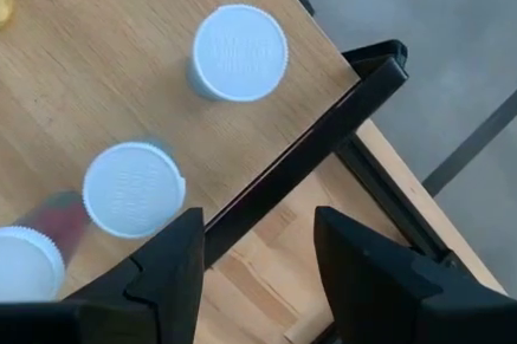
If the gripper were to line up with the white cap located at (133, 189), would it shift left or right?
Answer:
left
